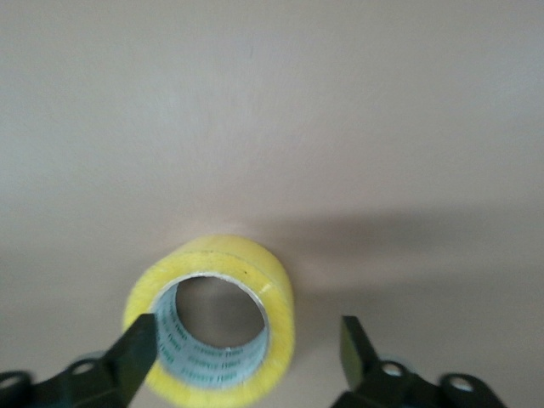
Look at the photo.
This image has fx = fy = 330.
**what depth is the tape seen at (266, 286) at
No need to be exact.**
Maybe 197 mm.

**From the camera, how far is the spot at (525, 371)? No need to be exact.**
Close to 250 mm.

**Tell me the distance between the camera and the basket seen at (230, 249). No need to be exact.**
No basket in view, so I can't say.

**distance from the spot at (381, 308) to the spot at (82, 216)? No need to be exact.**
It comes to 256 mm.

